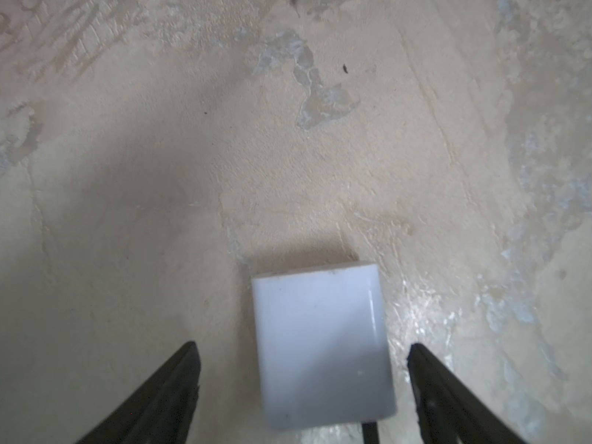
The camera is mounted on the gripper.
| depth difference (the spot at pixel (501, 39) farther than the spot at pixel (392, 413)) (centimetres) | 4 |
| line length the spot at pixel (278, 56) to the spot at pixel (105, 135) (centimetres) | 10 |
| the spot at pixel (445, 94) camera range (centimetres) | 13 |
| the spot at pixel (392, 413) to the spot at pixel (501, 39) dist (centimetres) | 18 |
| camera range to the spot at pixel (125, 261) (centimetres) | 13 |
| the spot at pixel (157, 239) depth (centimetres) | 13 |
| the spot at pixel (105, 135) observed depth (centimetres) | 13 |
